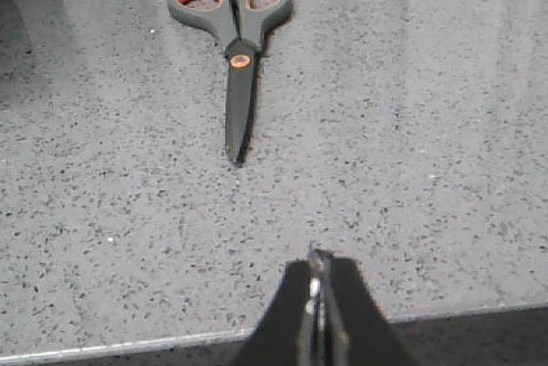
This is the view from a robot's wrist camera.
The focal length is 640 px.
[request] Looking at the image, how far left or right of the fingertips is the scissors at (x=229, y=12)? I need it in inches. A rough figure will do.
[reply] Left 2 in
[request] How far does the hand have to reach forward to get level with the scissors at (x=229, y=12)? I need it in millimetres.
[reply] About 305 mm
